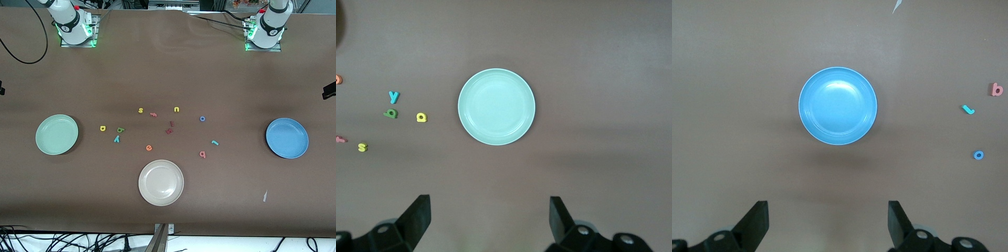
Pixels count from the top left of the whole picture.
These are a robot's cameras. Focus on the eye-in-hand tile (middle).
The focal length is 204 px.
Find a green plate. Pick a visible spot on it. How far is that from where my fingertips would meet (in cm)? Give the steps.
Where the fingertips would meet: pixel (491, 201), depth ≈ 16.4 cm
Green plate: pixel (496, 106), depth ≈ 54.1 cm
Forward = object depth - fingertip depth = 54.1 - 16.4 = 37.7 cm
Right of the fingertips ≈ -1.3 cm
Down from the fingertips ≈ -11.3 cm
Distance = √(forward² + right² + down²) = √(37.7² + (-1.3)² + (-11.3)²) = 39.4 cm
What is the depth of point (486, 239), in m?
0.641
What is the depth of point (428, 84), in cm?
53.7
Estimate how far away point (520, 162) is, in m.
0.579
